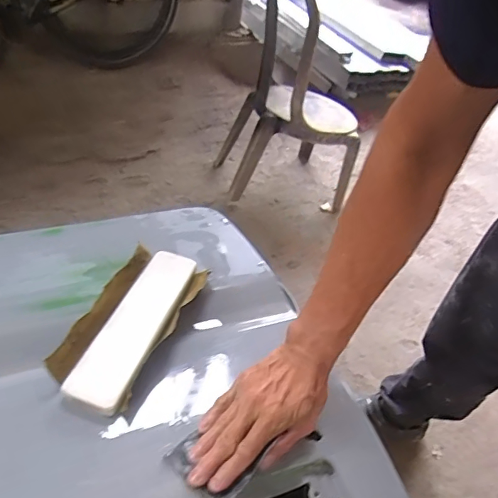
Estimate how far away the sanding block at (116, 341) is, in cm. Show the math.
Edges: (171, 252), (75, 401)
Real size ~ 21.4 cm
Size in pixels = sqrt((171 - 75)**2 + (401 - 252)**2) = 177 px
Focal length ~ 460 px
Distance from the camera = focal length * real size / size in pixels = 460 * 21.4 / 177 = 55.6 cm
